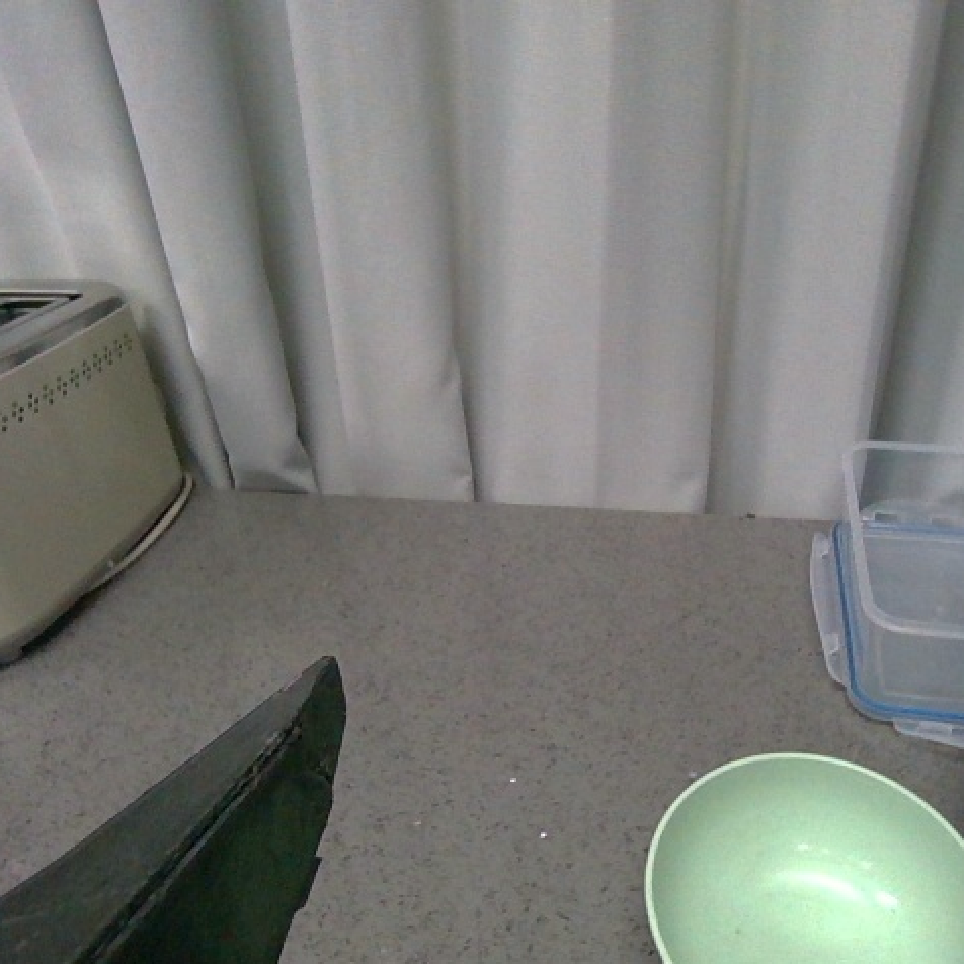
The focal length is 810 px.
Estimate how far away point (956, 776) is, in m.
0.418
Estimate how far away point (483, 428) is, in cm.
62.3
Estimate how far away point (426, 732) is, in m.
0.443
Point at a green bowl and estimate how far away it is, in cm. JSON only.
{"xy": [798, 861], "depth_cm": 36.0}
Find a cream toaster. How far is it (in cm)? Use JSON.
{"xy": [63, 476], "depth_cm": 51.8}
